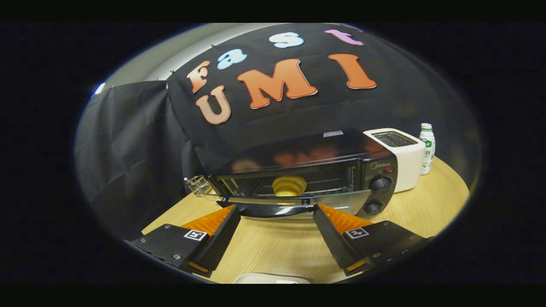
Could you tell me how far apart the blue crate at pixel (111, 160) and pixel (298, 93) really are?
The camera can't see the blue crate from here.

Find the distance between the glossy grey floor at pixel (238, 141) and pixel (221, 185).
I'd need a view that shows the glossy grey floor, and this one doesn't.

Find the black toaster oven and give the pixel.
(307, 170)

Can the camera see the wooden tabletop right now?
Yes

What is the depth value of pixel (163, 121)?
113.1 cm

